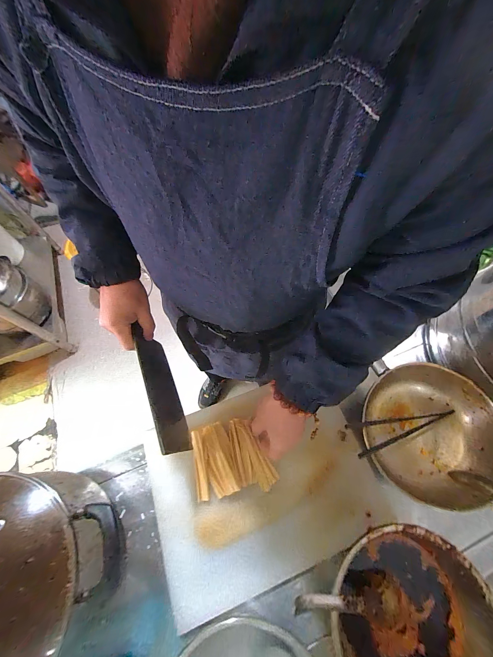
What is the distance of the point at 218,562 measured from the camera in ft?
1.274

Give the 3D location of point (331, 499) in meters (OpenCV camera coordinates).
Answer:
(0.147, 0.296, 0.426)

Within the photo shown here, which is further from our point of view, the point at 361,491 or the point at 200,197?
the point at 361,491

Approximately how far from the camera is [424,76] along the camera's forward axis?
123 mm

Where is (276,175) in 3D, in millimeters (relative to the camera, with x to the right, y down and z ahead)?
(22, -109, 175)

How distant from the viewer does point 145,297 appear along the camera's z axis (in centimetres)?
41.9

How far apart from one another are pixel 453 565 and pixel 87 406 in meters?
1.590

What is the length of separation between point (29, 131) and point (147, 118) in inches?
10.56

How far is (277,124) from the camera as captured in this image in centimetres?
15.1

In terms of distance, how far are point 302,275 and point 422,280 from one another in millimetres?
122

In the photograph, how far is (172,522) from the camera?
40.4cm

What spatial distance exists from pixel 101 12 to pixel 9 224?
2194 mm

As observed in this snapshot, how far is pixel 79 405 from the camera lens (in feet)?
4.557

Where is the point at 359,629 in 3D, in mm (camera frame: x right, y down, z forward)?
(160, 429, 349)

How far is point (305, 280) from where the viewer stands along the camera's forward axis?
274 mm

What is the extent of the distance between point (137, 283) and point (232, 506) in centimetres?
41.2

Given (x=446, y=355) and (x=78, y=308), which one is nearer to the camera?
(x=446, y=355)

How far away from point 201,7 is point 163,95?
47 millimetres

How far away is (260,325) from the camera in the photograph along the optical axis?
1.260 ft

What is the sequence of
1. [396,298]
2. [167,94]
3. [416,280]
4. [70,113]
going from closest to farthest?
[167,94] → [70,113] → [416,280] → [396,298]

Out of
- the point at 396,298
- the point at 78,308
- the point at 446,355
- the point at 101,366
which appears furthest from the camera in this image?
the point at 78,308

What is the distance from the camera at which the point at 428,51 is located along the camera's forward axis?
4.60 inches

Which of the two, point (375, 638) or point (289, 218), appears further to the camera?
point (375, 638)
